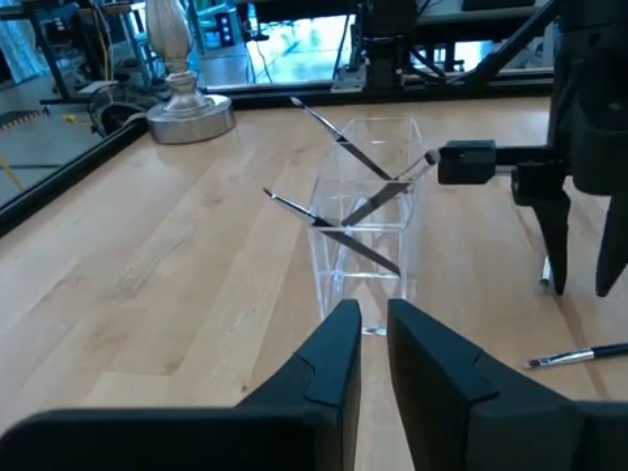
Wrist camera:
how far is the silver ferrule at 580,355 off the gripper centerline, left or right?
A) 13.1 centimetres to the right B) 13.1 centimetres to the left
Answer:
A
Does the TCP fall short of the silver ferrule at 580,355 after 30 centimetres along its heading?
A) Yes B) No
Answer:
B
